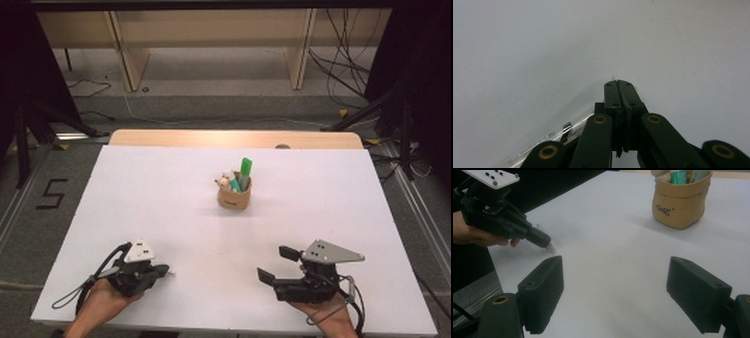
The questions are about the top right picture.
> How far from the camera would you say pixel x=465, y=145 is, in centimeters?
10.6 centimeters
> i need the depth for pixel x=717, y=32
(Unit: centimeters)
15.2 centimeters
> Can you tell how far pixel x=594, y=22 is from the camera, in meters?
0.151 meters
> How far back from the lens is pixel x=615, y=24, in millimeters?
151 millimeters
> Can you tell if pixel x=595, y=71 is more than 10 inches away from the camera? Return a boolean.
False
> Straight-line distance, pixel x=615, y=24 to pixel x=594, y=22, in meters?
0.020 meters
